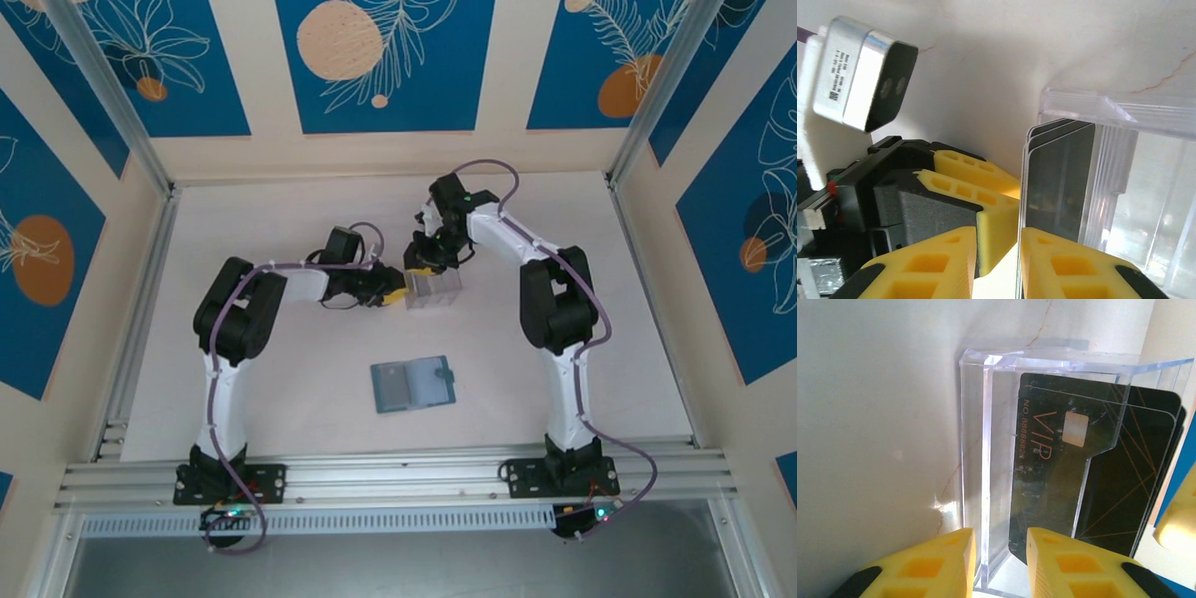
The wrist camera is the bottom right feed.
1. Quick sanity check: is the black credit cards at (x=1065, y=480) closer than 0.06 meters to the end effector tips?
yes
